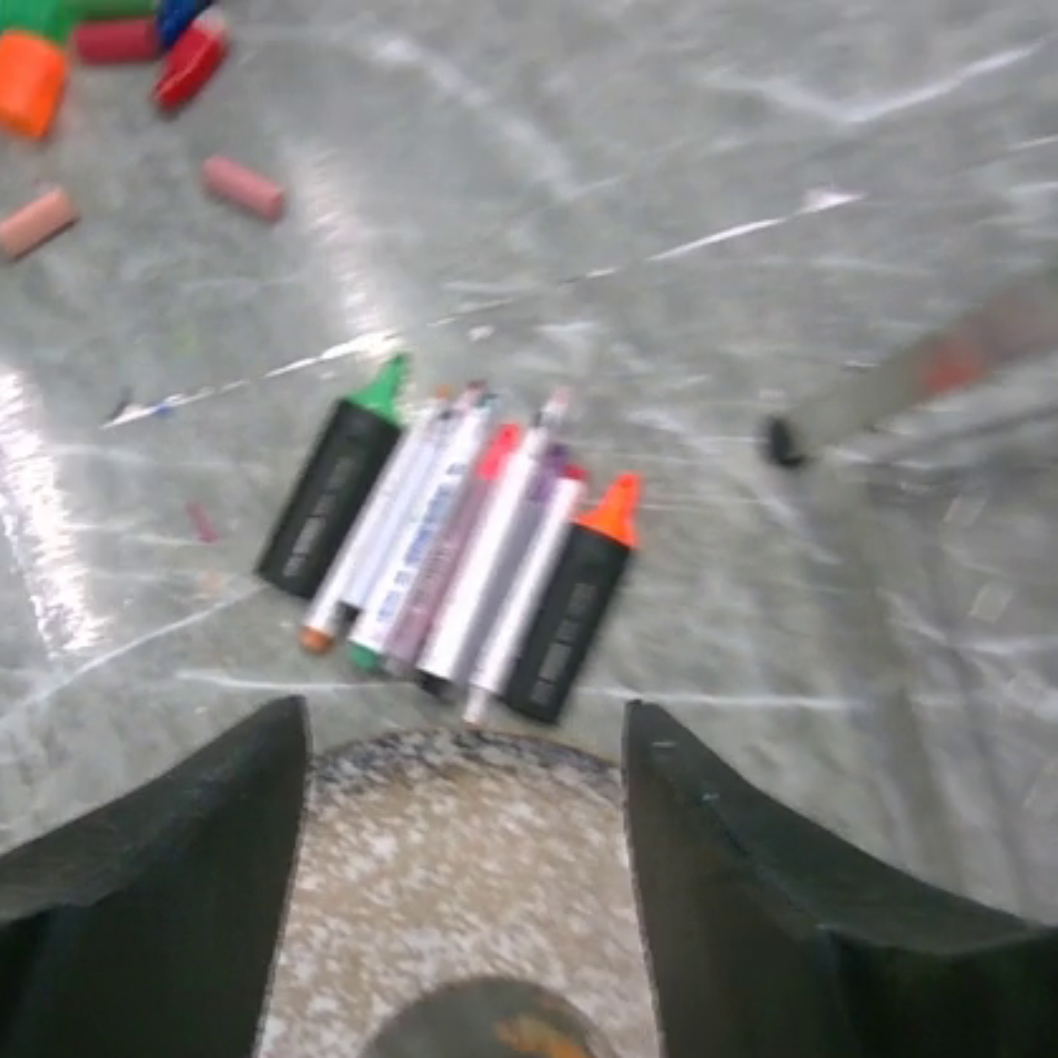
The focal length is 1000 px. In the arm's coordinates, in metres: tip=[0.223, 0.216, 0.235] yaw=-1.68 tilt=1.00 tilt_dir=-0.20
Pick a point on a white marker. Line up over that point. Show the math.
White marker: at (496, 549)
Going straight down, the gripper lands at: (408, 722)
Offset right in the image ~ 0.030 m
Offset up in the image ~ 0.064 m
Image right, in the arm's axes = (cos(yaw), sin(yaw)) = (cos(-1.68), sin(-1.68)) = (-0.109, -0.994)
Image up, in the arm's axes = (-sin(yaw), cos(yaw)) = (0.994, -0.109)
Move = offset right * image right + offset up * image up = 0.030 * (-0.109, -0.994) + 0.064 * (0.994, -0.109) = (0.060, -0.037) m
Target = tip + move = (0.223, 0.216) + (0.060, -0.037) = (0.283, 0.179) m
Distance to move = sqrt(0.060**2 + (-0.037)**2) = 0.070 m
Lined up to begin with (within 0.02 m)? 0.070 >= 0.02, so no
